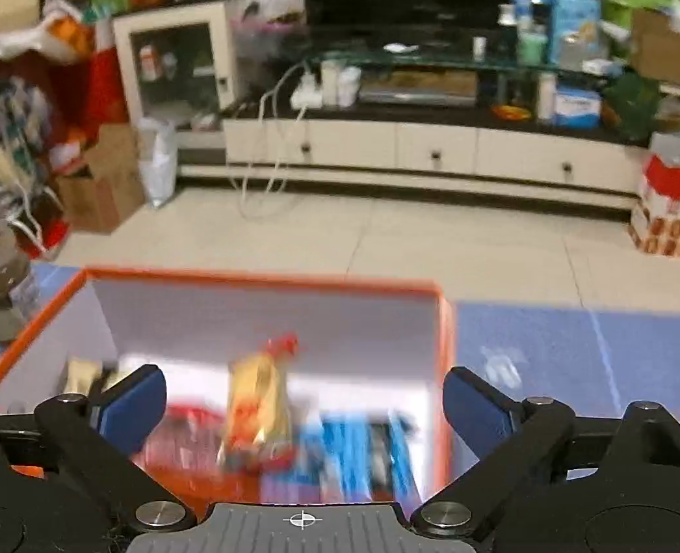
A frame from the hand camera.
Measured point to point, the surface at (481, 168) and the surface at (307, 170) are 1.8 ft apart.
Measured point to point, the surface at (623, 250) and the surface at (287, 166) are 3.5 ft apart.
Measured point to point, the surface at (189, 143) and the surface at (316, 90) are 1.7 ft apart.
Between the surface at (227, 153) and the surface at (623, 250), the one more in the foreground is the surface at (623, 250).
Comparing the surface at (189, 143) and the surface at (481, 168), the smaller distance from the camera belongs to the surface at (481, 168).
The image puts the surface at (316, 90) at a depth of 4.7 ft.
